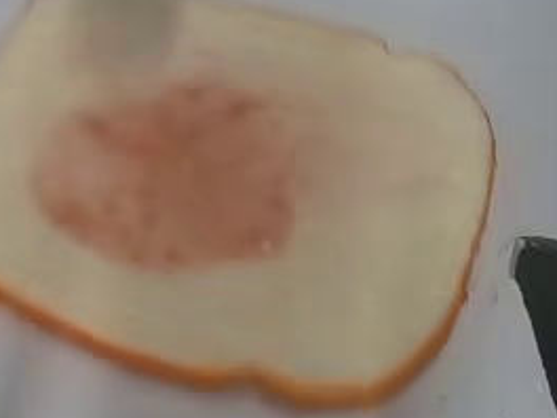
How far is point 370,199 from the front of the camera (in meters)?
0.193

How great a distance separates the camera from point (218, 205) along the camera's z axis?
192 mm

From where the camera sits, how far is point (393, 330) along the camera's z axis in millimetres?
177

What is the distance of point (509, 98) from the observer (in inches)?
8.85

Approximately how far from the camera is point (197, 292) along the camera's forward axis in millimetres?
180

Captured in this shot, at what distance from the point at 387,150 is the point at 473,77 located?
0.046 m

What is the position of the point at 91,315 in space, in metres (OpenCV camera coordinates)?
(-0.041, 0.023, 0.178)

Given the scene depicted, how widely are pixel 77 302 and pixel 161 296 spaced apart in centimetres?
1.9

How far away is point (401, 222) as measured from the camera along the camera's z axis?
0.190 m

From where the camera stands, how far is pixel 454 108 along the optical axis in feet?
0.669

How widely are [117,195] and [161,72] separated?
0.039 meters

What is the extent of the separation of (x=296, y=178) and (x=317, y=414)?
54 millimetres

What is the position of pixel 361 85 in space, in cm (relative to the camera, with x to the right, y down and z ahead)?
(2.0, -3.0, 20.9)

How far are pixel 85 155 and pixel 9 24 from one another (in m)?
0.073

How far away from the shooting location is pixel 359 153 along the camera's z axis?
19.9cm

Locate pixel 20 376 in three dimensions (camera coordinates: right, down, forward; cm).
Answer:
(-5.8, 3.8, 18.2)

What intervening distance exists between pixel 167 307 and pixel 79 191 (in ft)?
0.126

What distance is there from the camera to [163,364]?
0.571ft
